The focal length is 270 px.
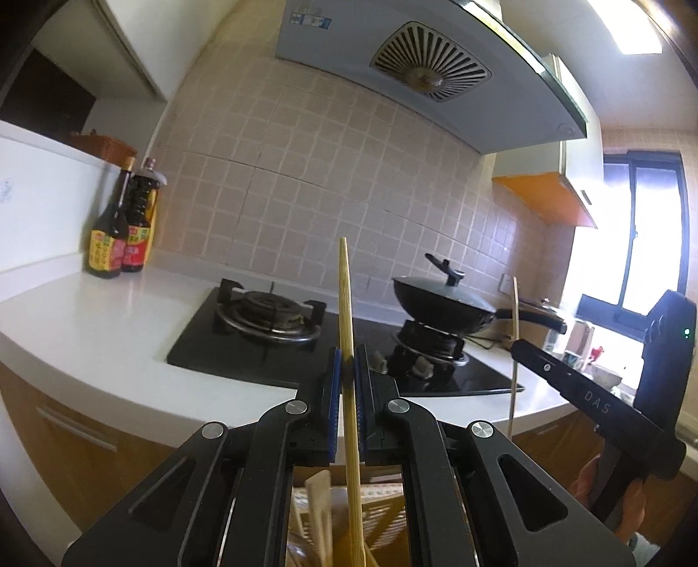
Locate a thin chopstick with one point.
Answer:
(515,316)

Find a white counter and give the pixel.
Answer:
(87, 332)

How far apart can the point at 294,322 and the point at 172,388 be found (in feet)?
1.006

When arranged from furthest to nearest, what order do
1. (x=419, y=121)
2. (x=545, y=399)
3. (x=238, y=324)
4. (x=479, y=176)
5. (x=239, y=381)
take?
(x=479, y=176) > (x=419, y=121) > (x=545, y=399) > (x=238, y=324) > (x=239, y=381)

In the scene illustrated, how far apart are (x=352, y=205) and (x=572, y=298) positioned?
125.9 cm

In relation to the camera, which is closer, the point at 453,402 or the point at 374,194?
the point at 453,402

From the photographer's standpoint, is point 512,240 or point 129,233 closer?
point 129,233

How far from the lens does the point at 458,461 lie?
0.210ft

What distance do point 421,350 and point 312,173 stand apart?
0.586m

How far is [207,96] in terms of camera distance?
0.580m

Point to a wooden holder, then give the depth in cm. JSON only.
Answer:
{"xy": [384, 515], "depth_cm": 15.0}

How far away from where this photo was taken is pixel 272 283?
77.1 centimetres

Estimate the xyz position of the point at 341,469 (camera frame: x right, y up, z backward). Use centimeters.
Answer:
(-0.8, -20.9, -26.2)

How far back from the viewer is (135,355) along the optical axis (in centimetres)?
24.4

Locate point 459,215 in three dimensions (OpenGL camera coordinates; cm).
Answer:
(42.6, 28.5, -94.8)

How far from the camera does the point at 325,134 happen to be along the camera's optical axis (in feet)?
2.403

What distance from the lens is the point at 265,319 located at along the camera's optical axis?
0.481 metres

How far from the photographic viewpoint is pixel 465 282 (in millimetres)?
1023

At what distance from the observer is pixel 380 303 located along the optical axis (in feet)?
3.002

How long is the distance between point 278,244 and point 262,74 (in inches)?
22.60
